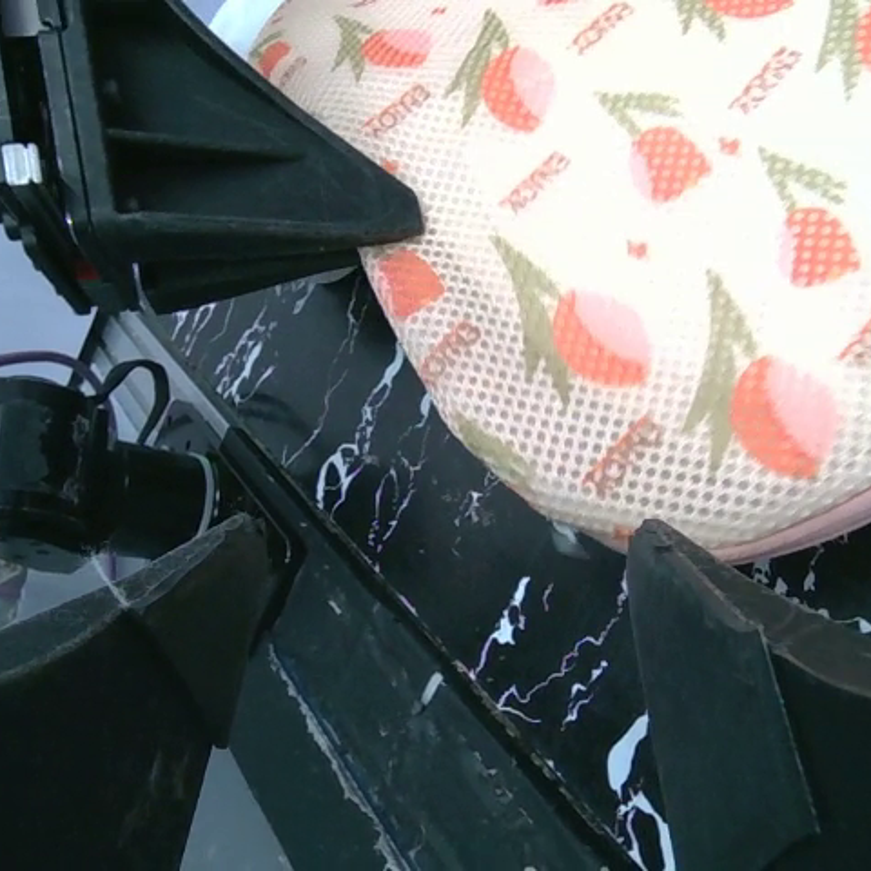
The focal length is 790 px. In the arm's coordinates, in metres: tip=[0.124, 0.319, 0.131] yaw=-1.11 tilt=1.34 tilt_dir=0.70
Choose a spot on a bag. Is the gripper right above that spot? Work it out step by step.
Bag: pixel (744, 291)
Going straight down, the gripper lands at: (741, 603)
Error right in the image: about 0.040 m
Error up in the image: about 0.060 m
Image right, in the arm's axes = (cos(yaw), sin(yaw)) = (cos(-1.11), sin(-1.11)) = (0.445, -0.896)
Image up, in the arm's axes = (-sin(yaw), cos(yaw)) = (0.896, 0.445)
Move = error right * image right + error up * image up = 0.040 * (0.445, -0.896) + 0.060 * (0.896, 0.445) = (0.072, -0.009) m
Target = tip + move = (0.124, 0.319) + (0.072, -0.009) = (0.196, 0.310) m
Length of the move = sqrt(0.072^2 + (-0.009)^2) = 0.073 m
Lined up (within 0.02 m)? 0.073 >= 0.02, so no
